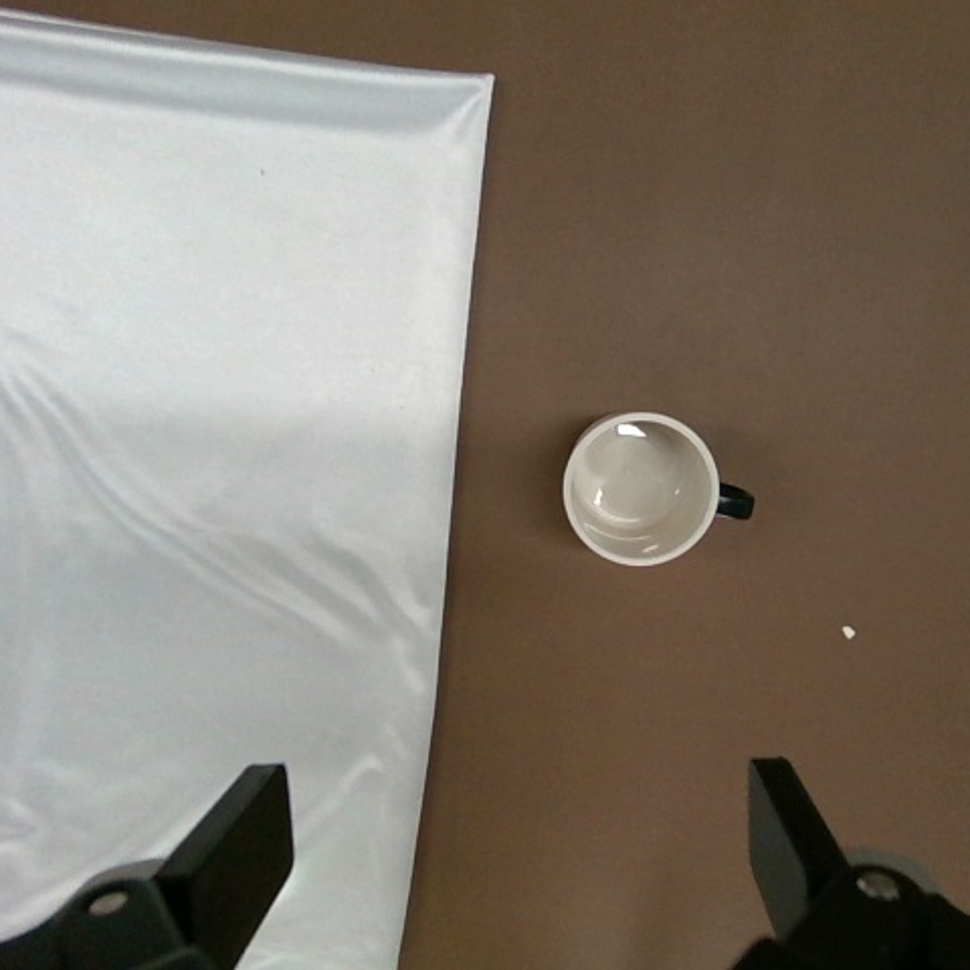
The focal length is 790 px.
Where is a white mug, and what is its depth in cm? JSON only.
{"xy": [637, 490], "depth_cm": 55.9}
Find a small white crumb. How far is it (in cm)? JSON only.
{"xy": [849, 633], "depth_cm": 57.9}
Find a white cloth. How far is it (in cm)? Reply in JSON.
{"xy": [162, 506], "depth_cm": 55.9}
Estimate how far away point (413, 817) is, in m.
0.596
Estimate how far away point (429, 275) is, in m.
0.537
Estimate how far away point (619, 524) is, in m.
0.560
